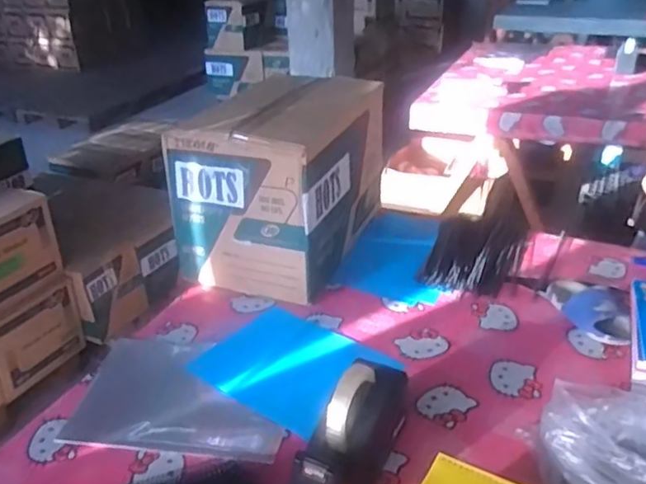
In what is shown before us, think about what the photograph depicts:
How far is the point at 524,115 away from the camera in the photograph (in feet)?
7.394

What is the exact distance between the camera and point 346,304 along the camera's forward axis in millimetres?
1152

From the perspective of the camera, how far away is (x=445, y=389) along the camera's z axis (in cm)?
94.4

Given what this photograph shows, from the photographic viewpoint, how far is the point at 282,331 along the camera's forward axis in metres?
1.103

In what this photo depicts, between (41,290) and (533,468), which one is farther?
(41,290)

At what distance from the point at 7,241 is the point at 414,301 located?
150.3 centimetres

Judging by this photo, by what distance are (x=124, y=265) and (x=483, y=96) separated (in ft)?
5.264

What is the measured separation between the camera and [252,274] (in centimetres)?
117.2

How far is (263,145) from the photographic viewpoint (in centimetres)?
105.5

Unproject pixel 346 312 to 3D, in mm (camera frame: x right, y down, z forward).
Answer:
(41, 126, 1128)

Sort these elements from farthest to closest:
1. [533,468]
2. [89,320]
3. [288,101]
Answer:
[89,320], [288,101], [533,468]

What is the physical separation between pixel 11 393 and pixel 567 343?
1.894 meters

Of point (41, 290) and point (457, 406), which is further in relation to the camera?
point (41, 290)

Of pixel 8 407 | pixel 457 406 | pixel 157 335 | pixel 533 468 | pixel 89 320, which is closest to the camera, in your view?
pixel 533 468

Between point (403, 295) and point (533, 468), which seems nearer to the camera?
point (533, 468)

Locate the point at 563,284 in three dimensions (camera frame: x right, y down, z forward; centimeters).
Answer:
(44.0, 7.7, 116.5)

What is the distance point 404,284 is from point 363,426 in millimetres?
481

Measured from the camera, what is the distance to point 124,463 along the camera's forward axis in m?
0.827

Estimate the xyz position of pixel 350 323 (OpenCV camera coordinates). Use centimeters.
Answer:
(4.7, 14.3, 109.8)

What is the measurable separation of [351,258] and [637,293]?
535 mm

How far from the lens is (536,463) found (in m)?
0.805

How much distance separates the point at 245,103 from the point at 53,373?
1.591 meters

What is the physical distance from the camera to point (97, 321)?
2417 millimetres
